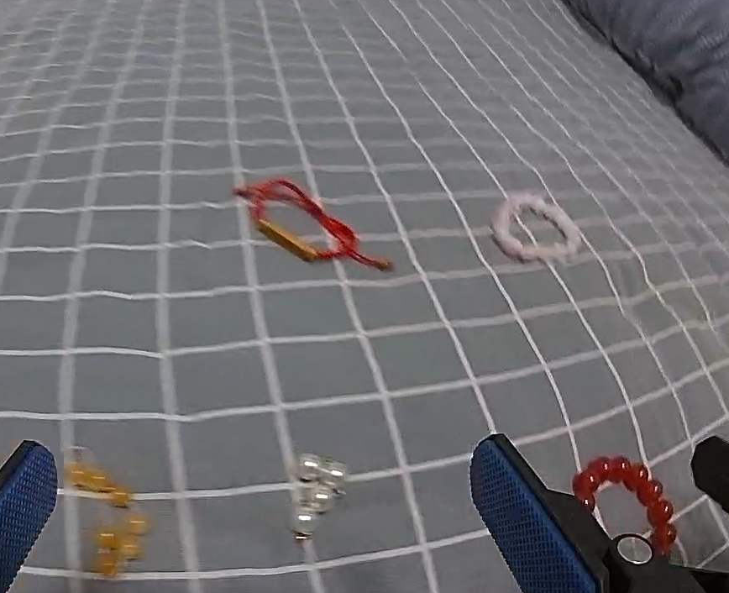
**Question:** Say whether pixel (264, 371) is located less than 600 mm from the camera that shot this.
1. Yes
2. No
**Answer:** 1. Yes

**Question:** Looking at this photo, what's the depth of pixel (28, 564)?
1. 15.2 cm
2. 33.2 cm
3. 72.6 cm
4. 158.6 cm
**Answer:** 1. 15.2 cm

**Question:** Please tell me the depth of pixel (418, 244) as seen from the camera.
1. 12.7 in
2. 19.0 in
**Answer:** 1. 12.7 in

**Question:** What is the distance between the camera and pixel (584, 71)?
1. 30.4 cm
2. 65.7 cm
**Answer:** 2. 65.7 cm

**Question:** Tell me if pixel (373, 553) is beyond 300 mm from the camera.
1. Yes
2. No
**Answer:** 2. No

